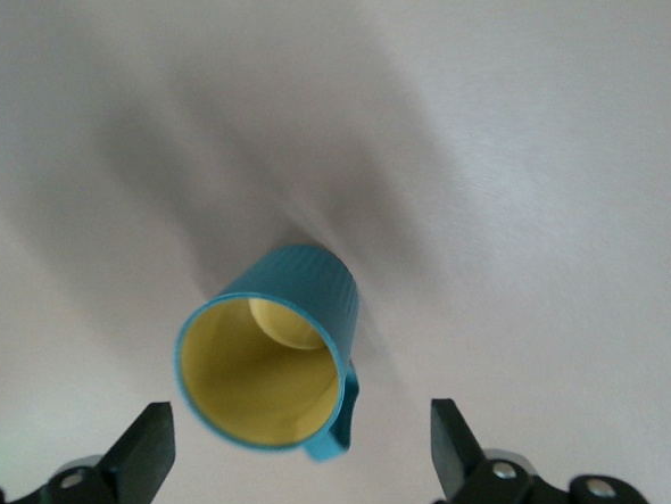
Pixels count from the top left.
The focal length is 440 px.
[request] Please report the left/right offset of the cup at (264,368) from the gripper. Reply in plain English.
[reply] I'd say 27 millimeters to the left.
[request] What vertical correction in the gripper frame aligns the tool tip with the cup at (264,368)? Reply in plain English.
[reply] It's 20 millimeters down in the gripper's frame.
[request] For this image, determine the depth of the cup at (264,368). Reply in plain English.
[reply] Maybe 254 millimeters.
